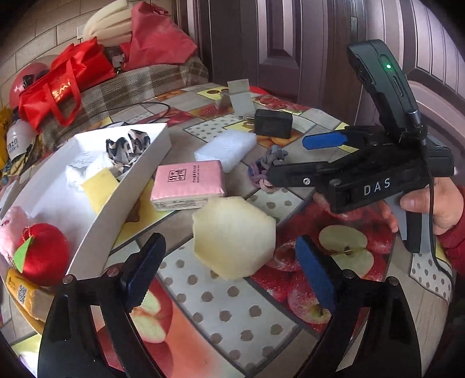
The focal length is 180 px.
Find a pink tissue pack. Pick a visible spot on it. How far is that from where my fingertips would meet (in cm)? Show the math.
Where the fingertips would meet: pixel (230, 236), depth ≈ 13.1 cm
Pink tissue pack: pixel (188, 185), depth ≈ 16.3 cm
Forward = object depth - fingertip depth = 16.3 - 13.1 = 3.2 cm
Right of the fingertips ≈ -3.8 cm
Down from the fingertips ≈ -4.0 cm
Straight-line distance = √(forward² + right² + down²) = √(3.2² + (-3.8)² + (-4.0)²) = 6.4 cm
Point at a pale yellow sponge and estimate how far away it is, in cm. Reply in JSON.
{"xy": [233, 236], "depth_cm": 12.8}
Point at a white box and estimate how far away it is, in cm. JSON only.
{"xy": [121, 191], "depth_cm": 15.2}
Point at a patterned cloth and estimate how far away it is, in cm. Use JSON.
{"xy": [128, 145], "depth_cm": 18.7}
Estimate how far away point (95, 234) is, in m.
0.116
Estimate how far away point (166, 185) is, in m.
0.164
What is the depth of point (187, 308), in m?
0.110
